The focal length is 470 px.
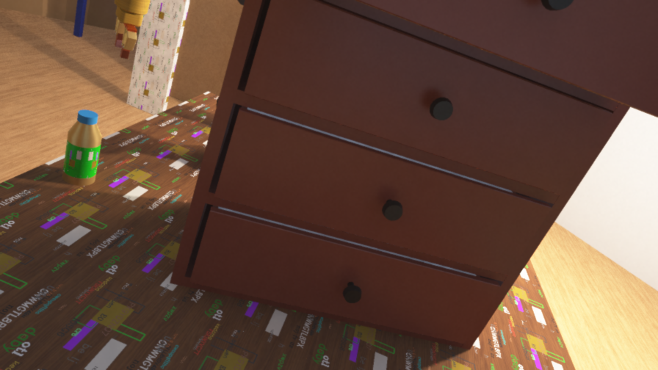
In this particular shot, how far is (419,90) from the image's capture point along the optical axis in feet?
1.859

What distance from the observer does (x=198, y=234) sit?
78.0cm

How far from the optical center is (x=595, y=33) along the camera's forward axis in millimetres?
433

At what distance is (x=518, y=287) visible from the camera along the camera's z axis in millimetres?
1056

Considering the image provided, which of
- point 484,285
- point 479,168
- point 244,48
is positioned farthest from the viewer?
point 484,285

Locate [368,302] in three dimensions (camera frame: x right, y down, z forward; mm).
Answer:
(60, 180, 715)

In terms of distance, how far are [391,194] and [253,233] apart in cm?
19.5

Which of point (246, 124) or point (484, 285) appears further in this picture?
point (484, 285)

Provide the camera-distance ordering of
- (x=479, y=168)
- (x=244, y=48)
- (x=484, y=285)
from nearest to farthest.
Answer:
1. (x=244, y=48)
2. (x=479, y=168)
3. (x=484, y=285)

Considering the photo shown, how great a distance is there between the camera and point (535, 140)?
61.0 centimetres

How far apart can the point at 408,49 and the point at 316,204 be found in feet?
0.755

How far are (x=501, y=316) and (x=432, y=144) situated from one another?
0.494 meters

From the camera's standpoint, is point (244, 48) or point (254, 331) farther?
point (254, 331)

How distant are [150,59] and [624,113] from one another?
249.8 centimetres

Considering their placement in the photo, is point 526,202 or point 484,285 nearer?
point 526,202

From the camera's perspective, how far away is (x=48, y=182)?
789 mm

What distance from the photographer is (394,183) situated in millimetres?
623

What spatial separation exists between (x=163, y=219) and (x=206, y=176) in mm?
250

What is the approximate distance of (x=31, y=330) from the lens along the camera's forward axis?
21.26 inches

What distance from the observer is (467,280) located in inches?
27.95

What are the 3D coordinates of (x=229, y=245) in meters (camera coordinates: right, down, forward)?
(-0.138, 0.084, 0.648)

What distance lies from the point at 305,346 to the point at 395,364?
14.3 centimetres

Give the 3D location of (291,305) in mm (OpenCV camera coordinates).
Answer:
(-56, 181, 705)
